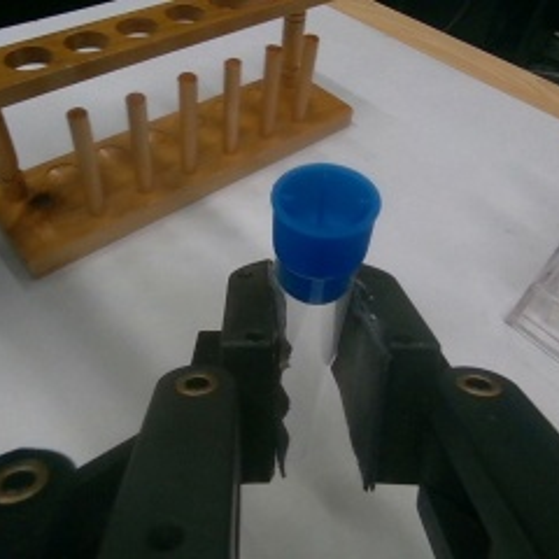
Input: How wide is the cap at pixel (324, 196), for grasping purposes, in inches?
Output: 0.5 inches
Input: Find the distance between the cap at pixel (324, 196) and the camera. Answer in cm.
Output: 6.5 centimeters
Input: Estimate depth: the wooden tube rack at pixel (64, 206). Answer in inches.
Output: 10.7 inches
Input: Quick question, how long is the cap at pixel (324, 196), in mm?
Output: 19 millimeters
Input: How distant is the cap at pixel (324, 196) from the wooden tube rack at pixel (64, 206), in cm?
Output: 23.9 centimeters
